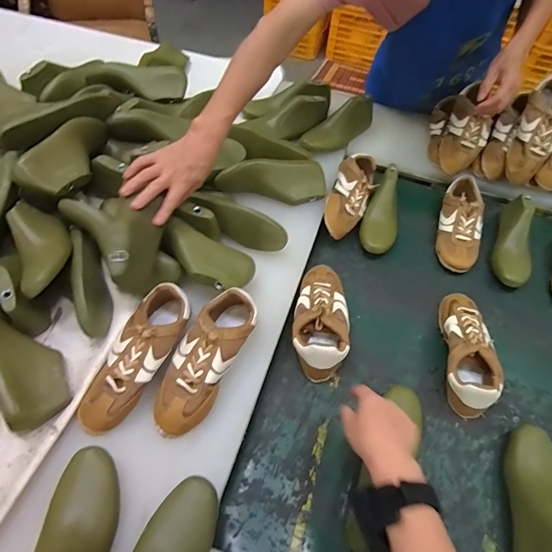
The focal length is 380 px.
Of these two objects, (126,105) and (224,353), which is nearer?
(224,353)

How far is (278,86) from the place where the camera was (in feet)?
3.581

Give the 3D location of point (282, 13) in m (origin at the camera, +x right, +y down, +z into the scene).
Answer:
(0.011, -0.444, 0.644)

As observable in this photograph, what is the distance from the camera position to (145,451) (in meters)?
0.513

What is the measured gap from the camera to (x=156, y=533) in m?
0.437

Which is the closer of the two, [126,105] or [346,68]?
[126,105]

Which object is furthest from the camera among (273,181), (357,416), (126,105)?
(126,105)

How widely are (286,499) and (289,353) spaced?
0.724 ft

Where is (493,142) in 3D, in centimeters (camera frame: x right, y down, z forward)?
(50.9, -31.3, 89.1)

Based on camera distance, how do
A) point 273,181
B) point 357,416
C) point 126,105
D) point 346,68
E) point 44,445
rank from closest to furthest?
point 357,416, point 44,445, point 273,181, point 126,105, point 346,68

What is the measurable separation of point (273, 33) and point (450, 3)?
0.385 metres

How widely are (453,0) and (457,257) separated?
503mm

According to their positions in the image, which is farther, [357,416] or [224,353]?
[224,353]

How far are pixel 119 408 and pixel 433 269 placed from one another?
652mm

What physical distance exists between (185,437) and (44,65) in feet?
2.948

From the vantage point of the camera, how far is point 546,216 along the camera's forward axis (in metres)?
0.918

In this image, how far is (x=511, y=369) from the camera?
0.668 meters

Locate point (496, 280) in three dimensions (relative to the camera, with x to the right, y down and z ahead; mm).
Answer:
(458, 8, 789)

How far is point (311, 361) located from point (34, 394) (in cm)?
39.6

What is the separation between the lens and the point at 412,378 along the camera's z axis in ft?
2.150

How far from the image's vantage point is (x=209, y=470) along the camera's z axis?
511 mm

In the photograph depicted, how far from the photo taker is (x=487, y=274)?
0.801 m

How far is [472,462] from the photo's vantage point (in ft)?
1.922
